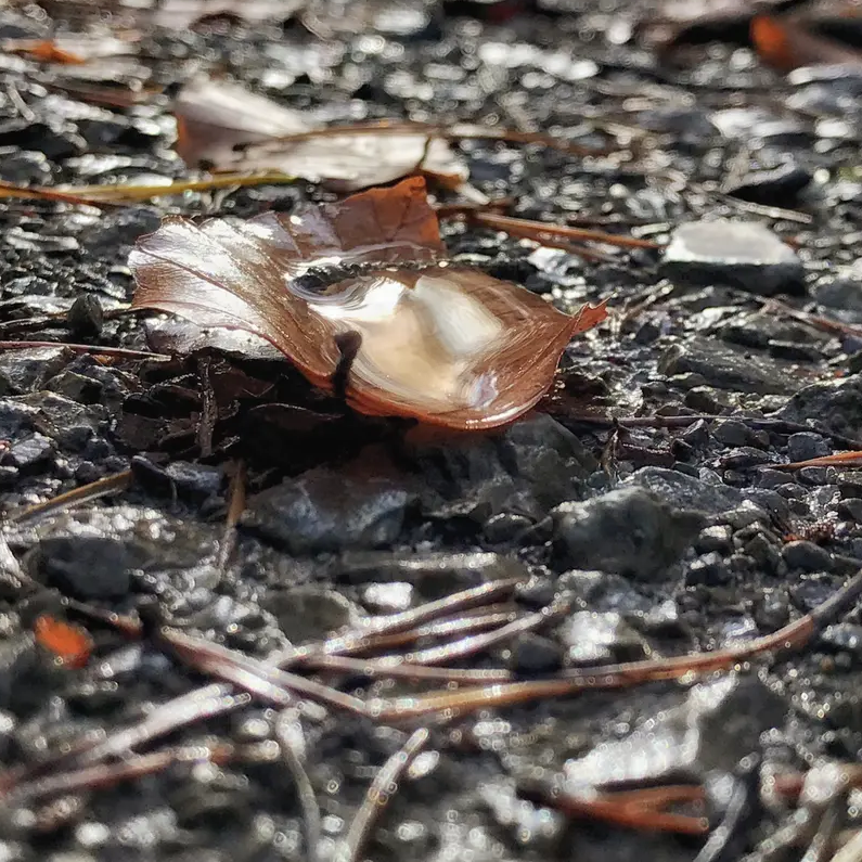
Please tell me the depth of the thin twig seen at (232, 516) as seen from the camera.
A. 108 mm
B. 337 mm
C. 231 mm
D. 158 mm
D
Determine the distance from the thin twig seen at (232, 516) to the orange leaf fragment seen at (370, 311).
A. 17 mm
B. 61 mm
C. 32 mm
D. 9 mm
C
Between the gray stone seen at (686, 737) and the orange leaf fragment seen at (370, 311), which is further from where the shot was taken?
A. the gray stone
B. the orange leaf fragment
B
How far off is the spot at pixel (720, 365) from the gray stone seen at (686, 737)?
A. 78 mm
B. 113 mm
A
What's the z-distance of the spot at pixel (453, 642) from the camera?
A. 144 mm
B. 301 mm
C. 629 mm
A
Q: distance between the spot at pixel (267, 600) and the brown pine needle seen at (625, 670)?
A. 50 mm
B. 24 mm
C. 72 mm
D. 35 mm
D
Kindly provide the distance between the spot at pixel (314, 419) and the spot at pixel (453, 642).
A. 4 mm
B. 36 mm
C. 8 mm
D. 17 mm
B
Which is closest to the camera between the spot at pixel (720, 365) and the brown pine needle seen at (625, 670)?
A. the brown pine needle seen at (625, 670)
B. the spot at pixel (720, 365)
A
